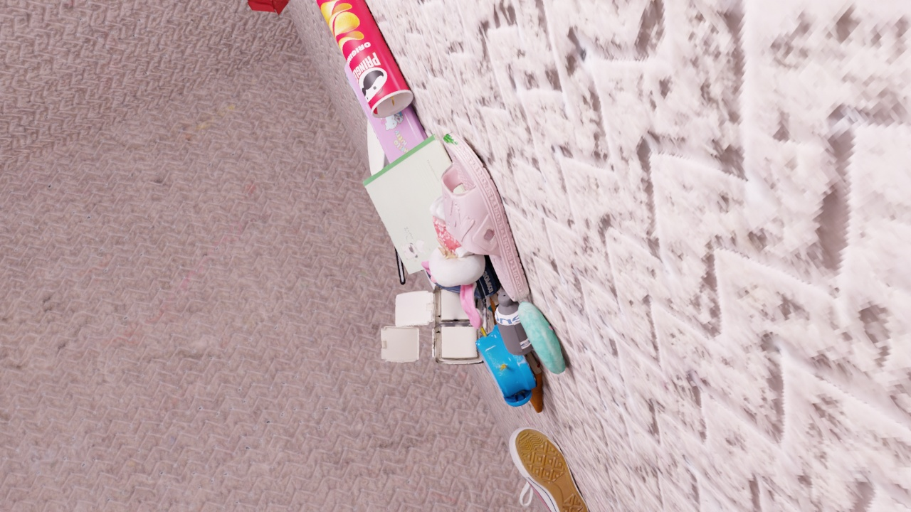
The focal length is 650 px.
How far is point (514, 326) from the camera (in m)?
0.910
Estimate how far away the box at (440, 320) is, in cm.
117.1
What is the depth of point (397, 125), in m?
1.034
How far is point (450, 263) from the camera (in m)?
0.884
